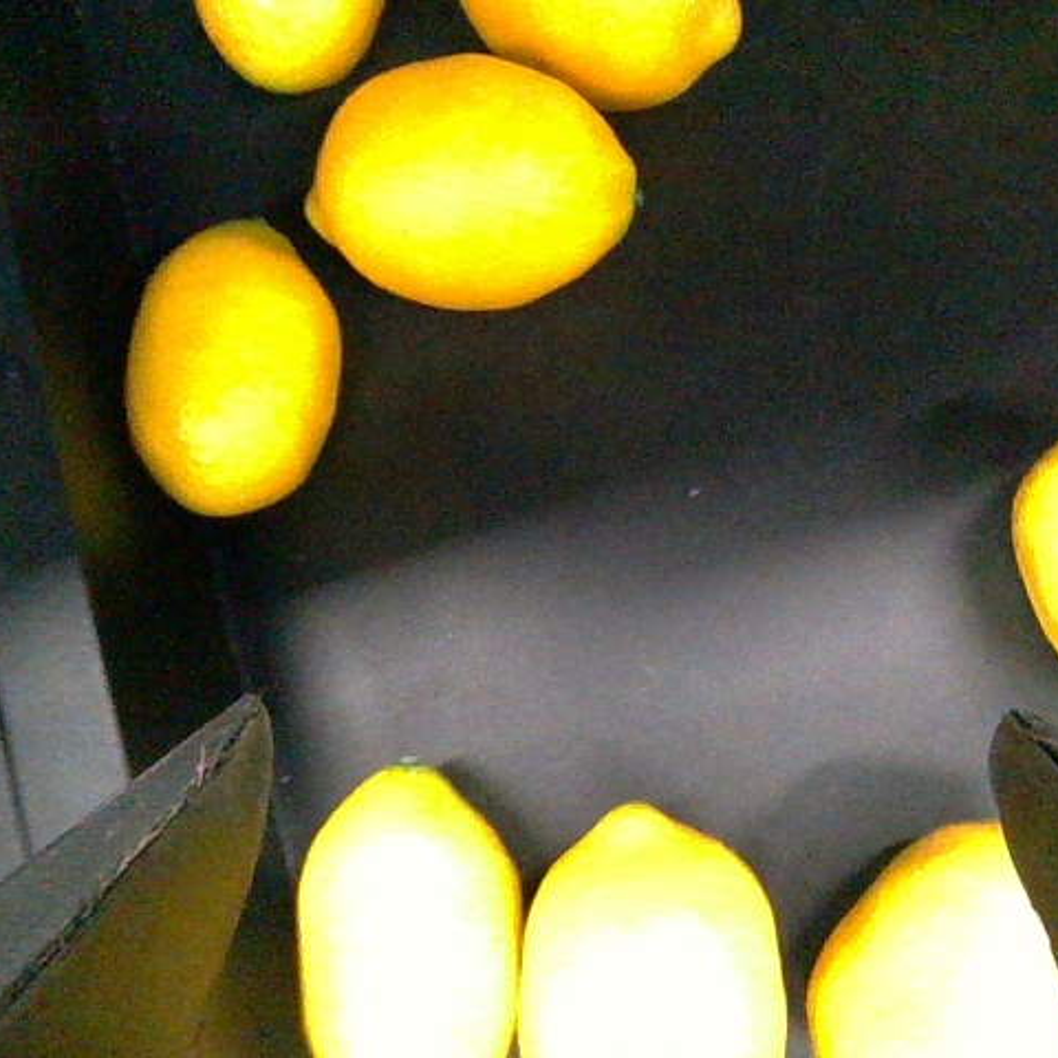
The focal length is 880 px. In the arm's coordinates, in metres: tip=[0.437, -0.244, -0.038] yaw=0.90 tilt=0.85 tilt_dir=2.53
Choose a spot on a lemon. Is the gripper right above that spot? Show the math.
Lemon: pixel (649, 935)
Spot straight below the gripper: (619, 794)
Error right in the picture ≈ 0.006 m
Error up in the picture ≈ -0.032 m
Picture right, in the arm's axes = (cos(yaw), sin(yaw)) = (cos(0.90), sin(0.90)) = (0.622, 0.783)
Picture up, in the arm's axes = (-sin(yaw), cos(yaw)) = (-0.783, 0.622)
Move = error right × picture right + error up × picture up = 0.006 × (0.622, 0.783) + (-0.032) × (-0.783, 0.622) = (0.029, -0.015) m
Target = tip + move = (0.437, -0.244) + (0.029, -0.015) = (0.466, -0.259) m
Length of the move = √(0.029² + (-0.015)²) = 0.033 m
Lined up (within 0.02 m)? 0.033 ≥ 0.02, so no
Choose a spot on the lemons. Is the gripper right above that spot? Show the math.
Lemons: pixel (470, 181)
Spot straight below the gripper: (619, 794)
Error right in the picture ≈ -0.037 m
Error up in the picture ≈ 0.146 m
Picture right, in the arm's axes = (cos(yaw), sin(yaw)) = (cos(0.90), sin(0.90)) = (0.622, 0.783)
Picture up, in the arm's axes = (-sin(yaw), cos(yaw)) = (-0.783, 0.622)
Move = error right × picture right + error up × picture up = -0.037 × (0.622, 0.783) + 0.146 × (-0.783, 0.622) = (-0.137, 0.062) m
Target = tip + move = (0.437, -0.244) + (-0.137, 0.062) = (0.300, -0.182) m
Length of the move = √((-0.137)² + 0.062²) = 0.150 m
Lined up (within 0.02 m)? 0.150 ≥ 0.02, so no
